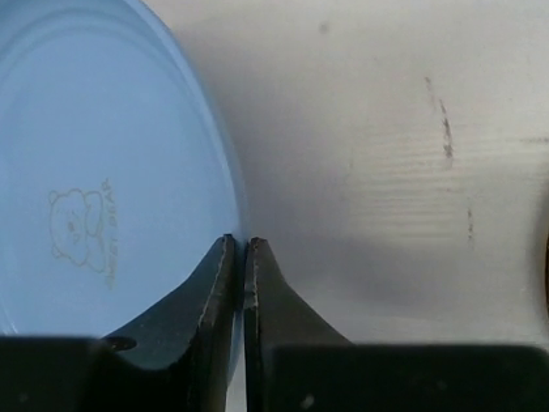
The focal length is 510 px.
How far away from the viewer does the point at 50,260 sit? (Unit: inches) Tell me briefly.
The depth is 8.9 inches.
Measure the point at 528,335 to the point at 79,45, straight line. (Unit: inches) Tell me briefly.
Approximately 8.0 inches.
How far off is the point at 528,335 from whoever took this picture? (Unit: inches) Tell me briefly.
About 7.4 inches.
